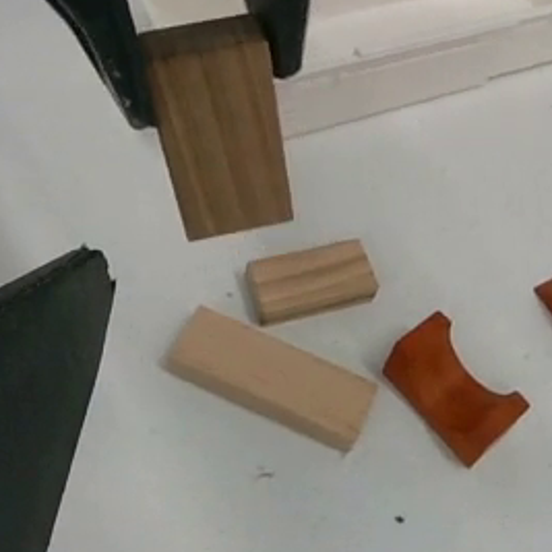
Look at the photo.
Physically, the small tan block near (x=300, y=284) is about 6.0 cm in length.
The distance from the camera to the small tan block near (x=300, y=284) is 39.1 cm.
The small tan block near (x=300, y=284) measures 3.1 cm across.
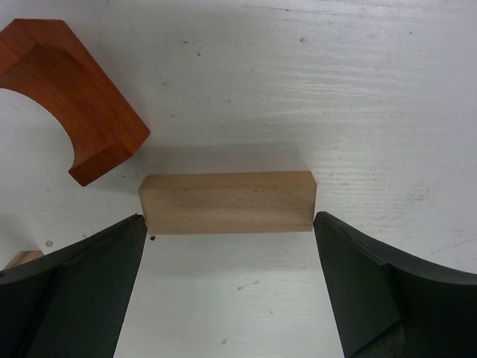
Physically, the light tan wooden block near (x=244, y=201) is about 8.9 cm in length.
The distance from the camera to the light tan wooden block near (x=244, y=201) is 15.0 cm.
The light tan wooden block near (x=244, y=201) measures 3.1 cm across.
